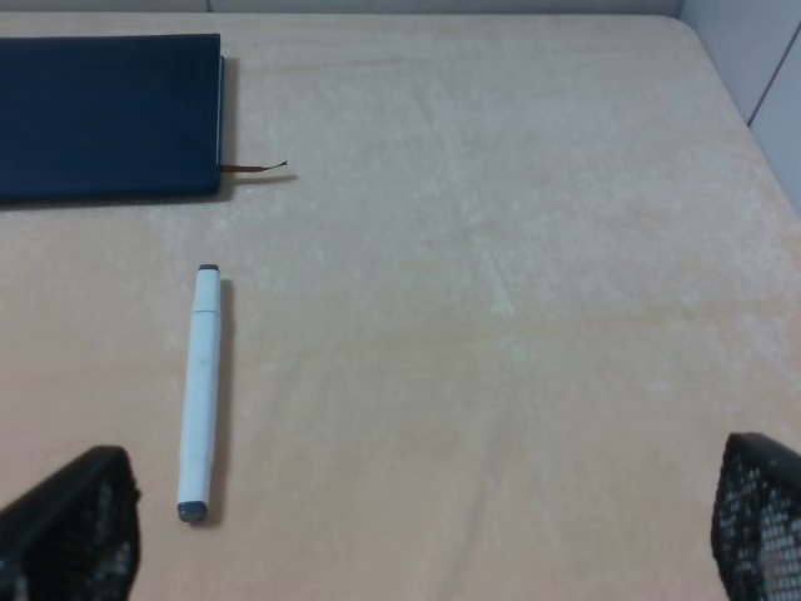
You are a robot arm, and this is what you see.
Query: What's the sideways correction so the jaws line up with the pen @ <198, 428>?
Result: Just about 10.2 centimetres left.
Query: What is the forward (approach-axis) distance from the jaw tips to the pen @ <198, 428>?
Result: Estimated 22.3 centimetres.
